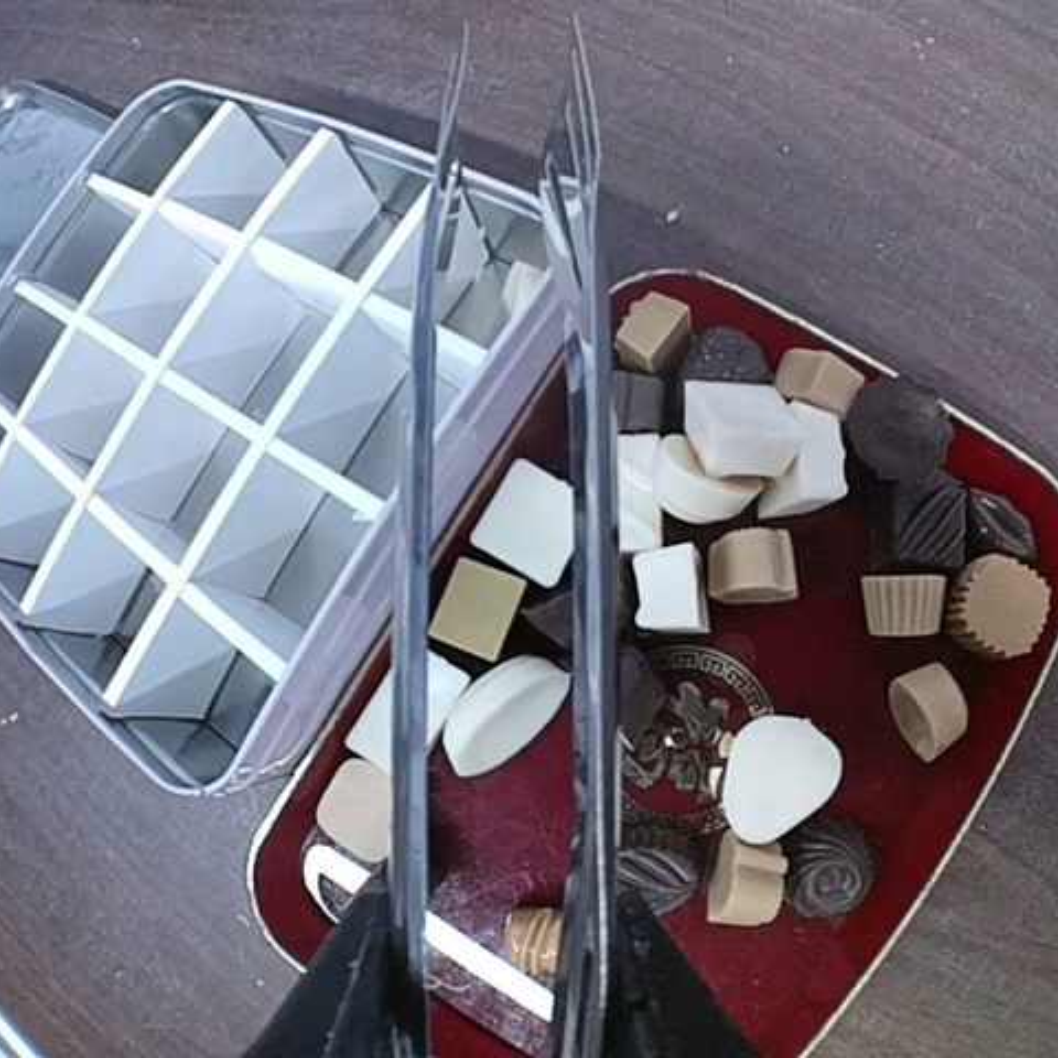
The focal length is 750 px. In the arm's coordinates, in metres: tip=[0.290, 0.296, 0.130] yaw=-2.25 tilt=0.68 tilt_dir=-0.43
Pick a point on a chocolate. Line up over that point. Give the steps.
Chocolate: pixel (832, 854)
Going straight down, the gripper lands at: (580, 808)
Error right in the image ≈ 0.069 m
Error up in the image ≈ -0.015 m
Image right, in the arm's axes = (cos(yaw), sin(yaw)) = (cos(-2.25), sin(-2.25)) = (-0.628, -0.778)
Image up, in the arm's axes = (-sin(yaw), cos(yaw)) = (0.778, -0.628)
Move = error right × image right + error up × image up = 0.069 × (-0.628, -0.778) + (-0.015) × (0.778, -0.628) = (-0.055, -0.044) m
Target = tip + move = (0.290, 0.296) + (-0.055, -0.044) = (0.235, 0.252) m
Distance to move = √((-0.055)² + (-0.044)²) = 0.070 m
Lined up to begin with (within 0.02 m)? 0.070 ≥ 0.02, so no
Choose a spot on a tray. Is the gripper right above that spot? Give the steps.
Tray: pixel (787, 979)
Going straight down, the gripper lands at: (580, 808)
Error right in the image ≈ 0.061 m
Error up in the image ≈ -0.058 m
Image right, in the arm's axes = (cos(yaw), sin(yaw)) = (cos(-2.25), sin(-2.25)) = (-0.628, -0.778)
Image up, in the arm's axes = (-sin(yaw), cos(yaw)) = (0.778, -0.628)
Move = error right × image right + error up × image up = 0.061 × (-0.628, -0.778) + (-0.058) × (0.778, -0.628) = (-0.083, -0.011) m
Target = tip + move = (0.290, 0.296) + (-0.083, -0.011) = (0.207, 0.285) m
Distance to move = √((-0.083)² + (-0.011)²) = 0.084 m
Lined up (within 0.02 m)? 0.084 ≥ 0.02, so no
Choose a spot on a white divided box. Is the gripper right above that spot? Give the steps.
White divided box: pixel (159, 463)
Going straight down, the gripper lands at: (580, 808)
Error right in the image ≈ -0.121 m
Error up in the image ≈ 0.103 m
Image right, in the arm's axes = (cos(yaw), sin(yaw)) = (cos(-2.25), sin(-2.25)) = (-0.628, -0.778)
Image up, in the arm's axes = (-sin(yaw), cos(yaw)) = (0.778, -0.628)
Move = error right × image right + error up × image up = -0.121 × (-0.628, -0.778) + 0.103 × (0.778, -0.628) = (0.156, 0.029) m
Target = tip + move = (0.290, 0.296) + (0.156, 0.029) = (0.446, 0.325) m
Distance to move = √(0.156² + 0.029²) = 0.159 m
Lined up (within 0.02 m)? 0.159 ≥ 0.02, so no
